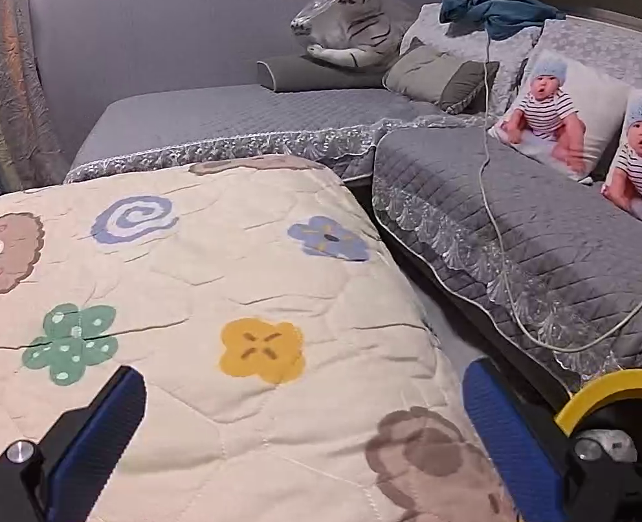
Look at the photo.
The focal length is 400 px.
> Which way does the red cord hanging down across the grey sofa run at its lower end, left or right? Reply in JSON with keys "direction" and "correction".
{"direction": "right", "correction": "The cord is white, not red."}
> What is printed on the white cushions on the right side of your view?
A baby in a striped top
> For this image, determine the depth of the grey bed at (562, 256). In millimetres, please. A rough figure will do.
640 mm.
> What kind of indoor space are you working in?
A room with a grey-covered sofa
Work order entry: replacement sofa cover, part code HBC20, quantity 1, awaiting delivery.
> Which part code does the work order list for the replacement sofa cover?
HBC20
